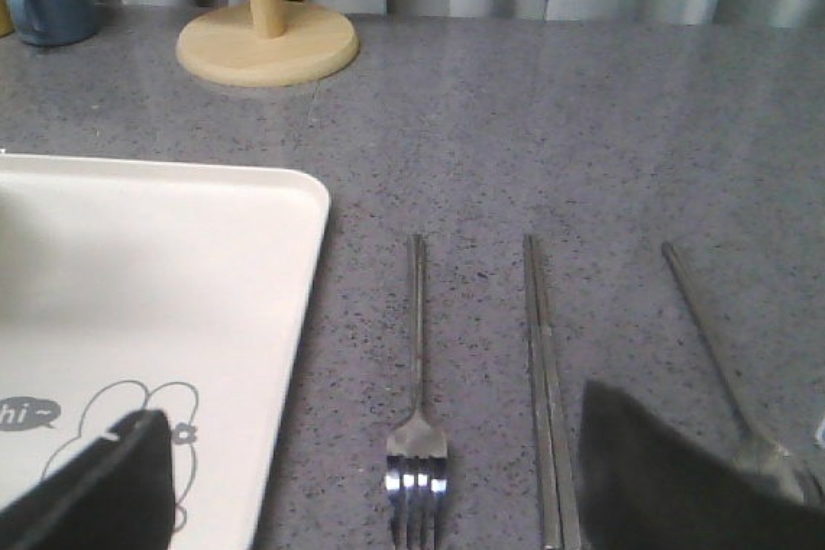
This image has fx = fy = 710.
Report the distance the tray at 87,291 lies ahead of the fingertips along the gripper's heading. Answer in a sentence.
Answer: The forward offset of the tray from the gripper's fingertips along the approach axis is 9 inches.
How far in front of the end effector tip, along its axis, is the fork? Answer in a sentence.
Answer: Ignoring sideways offset, the fork is ahead of the fingertips along the approach axis by 6 inches.
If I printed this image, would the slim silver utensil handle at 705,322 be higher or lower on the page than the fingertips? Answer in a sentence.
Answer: In the image, the slim silver utensil handle at 705,322 appears higher than the fingertips.
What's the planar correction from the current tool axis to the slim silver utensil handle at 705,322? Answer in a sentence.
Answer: To center the slim silver utensil handle at 705,322 on the tool axis, the gripper moves 6 inches to the right and 3 inches down.
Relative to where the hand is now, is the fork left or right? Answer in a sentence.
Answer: Relative to my fingers, the fork is on my right.
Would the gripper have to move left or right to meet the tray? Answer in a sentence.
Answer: From the hand's current position, the tray is to the left.
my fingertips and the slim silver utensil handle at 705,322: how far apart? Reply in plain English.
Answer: Distance from the fingertips to the slim silver utensil handle at 705,322: 11 inches.
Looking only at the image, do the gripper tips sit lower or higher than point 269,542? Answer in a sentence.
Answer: In the image, the gripper tips appear higher than point 269,542.
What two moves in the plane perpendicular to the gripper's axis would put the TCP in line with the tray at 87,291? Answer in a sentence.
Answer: The alignment correction needed for the tray at 87,291 in the gripper's own frame is 6 inches to the left and 3 inches down.
